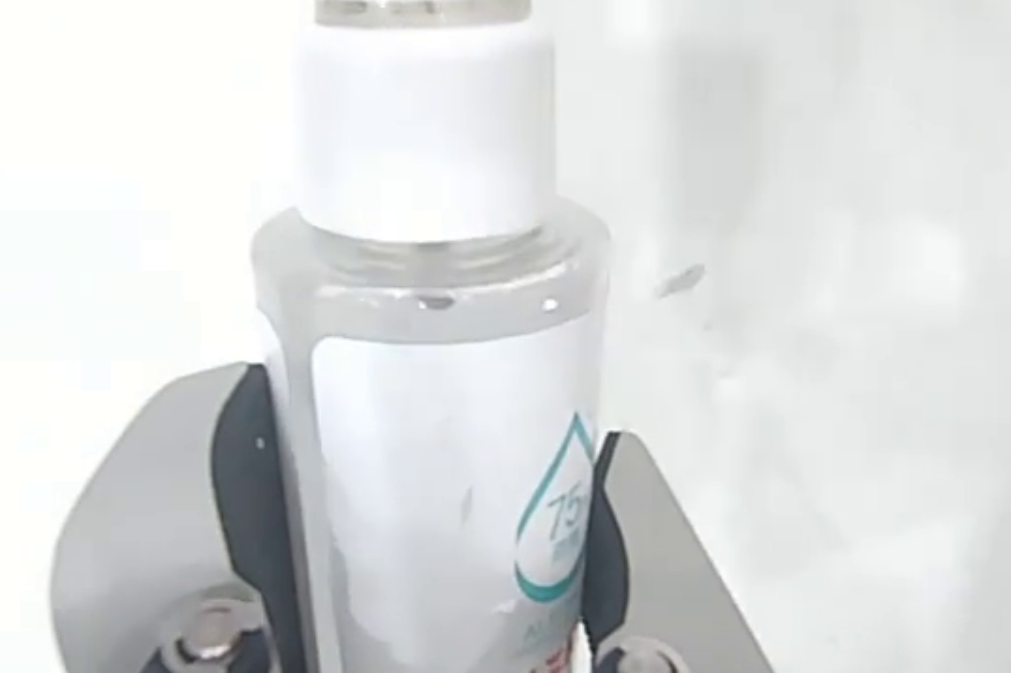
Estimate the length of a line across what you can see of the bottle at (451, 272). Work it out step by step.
Actual size ~ 3.9 cm
Opposite edges: (255, 258), (606, 283)
Apparent size = sqrt((606 - 255)**2 + (283 - 258)**2) = 352 px
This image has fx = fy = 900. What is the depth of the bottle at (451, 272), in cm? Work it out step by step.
Depth = focal length * actual size / apparent size = 900 * 3.9 / 352 = 10.0 cm
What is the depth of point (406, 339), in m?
0.095
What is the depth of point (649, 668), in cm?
9.1
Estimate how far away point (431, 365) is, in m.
0.096
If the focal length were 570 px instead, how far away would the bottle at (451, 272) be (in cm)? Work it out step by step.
Depth = focal length * actual size / apparent size = 570 * 3.9 / 352 = 6.3 cm
